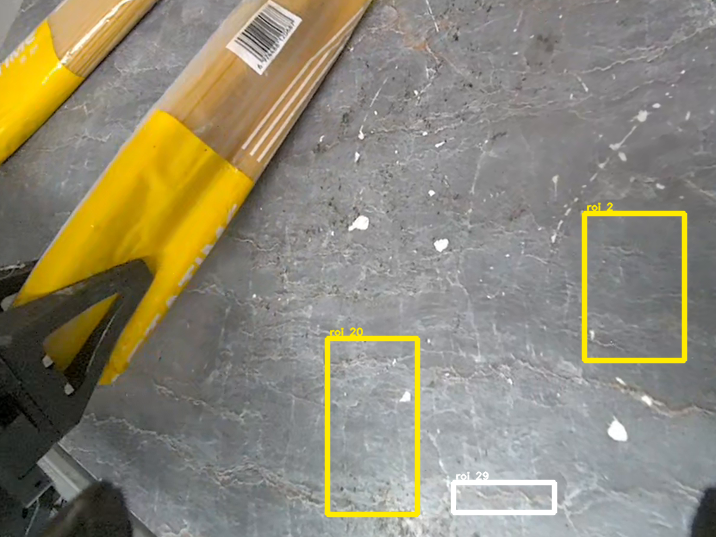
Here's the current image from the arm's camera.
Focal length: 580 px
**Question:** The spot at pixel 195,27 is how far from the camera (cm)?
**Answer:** 43.8 cm.

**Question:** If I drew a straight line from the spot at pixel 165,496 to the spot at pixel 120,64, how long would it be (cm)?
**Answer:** 31.3 cm.

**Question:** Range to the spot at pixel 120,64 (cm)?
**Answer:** 47.9 cm.

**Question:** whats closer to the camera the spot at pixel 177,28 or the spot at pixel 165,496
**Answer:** The spot at pixel 165,496.

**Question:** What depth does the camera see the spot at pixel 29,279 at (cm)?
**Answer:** 30.6 cm.

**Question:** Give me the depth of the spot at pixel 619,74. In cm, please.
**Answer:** 26.1 cm.

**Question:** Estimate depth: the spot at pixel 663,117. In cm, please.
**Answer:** 24.7 cm.

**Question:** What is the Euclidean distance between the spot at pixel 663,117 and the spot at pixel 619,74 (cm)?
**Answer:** 3.0 cm.

